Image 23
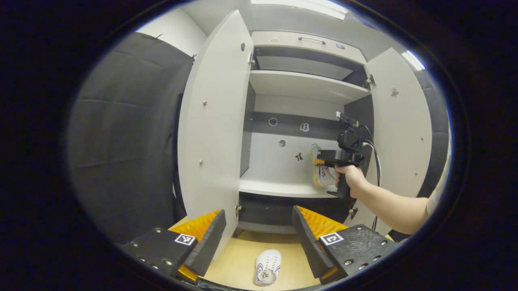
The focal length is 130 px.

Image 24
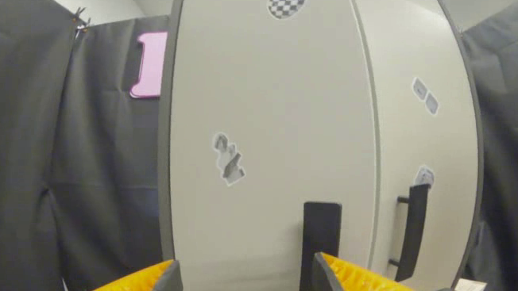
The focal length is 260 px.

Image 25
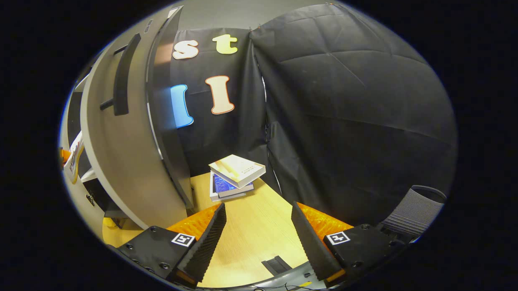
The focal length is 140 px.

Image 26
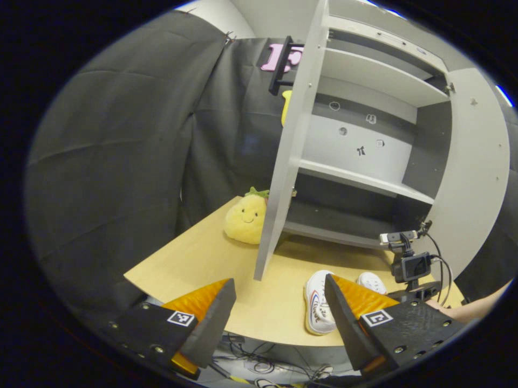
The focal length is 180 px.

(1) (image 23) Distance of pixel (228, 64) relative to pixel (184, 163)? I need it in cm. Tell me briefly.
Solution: Close to 23.5 cm.
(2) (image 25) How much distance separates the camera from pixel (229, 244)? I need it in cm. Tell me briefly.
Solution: Around 29.9 cm.
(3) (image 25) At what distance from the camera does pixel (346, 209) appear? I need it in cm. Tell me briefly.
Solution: 51.9 cm or so.
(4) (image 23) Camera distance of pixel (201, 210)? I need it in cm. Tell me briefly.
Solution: About 19.1 cm.
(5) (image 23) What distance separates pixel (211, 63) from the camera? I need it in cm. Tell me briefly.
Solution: Pixel (211, 63) sits about 16.0 cm away.
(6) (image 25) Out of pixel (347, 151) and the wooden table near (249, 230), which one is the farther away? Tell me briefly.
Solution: Pixel (347, 151) is further.
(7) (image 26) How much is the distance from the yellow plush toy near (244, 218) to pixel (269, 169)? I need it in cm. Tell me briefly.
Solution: Roughly 36.9 cm in a straight line.
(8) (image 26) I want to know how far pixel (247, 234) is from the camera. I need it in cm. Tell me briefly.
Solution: The camera is 51.6 cm from pixel (247, 234).
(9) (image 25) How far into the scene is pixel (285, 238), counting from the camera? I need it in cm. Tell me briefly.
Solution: About 30.4 cm from the camera.
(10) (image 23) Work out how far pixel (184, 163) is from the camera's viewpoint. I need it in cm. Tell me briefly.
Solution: 15.1 cm, roughly.
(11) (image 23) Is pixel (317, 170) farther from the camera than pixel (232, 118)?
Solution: Yes.
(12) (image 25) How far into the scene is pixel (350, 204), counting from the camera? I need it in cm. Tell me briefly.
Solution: Somewhere near 49.7 cm.
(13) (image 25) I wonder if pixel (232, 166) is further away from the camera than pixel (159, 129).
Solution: Yes.
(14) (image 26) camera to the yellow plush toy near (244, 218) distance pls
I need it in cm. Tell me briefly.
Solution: Around 51.0 cm.
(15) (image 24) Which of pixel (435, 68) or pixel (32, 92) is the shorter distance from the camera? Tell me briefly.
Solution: Pixel (435, 68).
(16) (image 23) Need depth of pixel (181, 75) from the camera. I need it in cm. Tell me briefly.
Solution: 69.7 cm, roughly.
